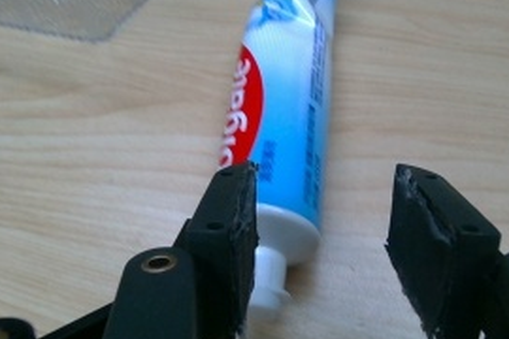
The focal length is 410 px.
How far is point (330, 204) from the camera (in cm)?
16.6
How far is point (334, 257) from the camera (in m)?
0.15
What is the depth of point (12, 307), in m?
0.14
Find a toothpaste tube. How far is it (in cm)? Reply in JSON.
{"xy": [276, 119], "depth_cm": 14.6}
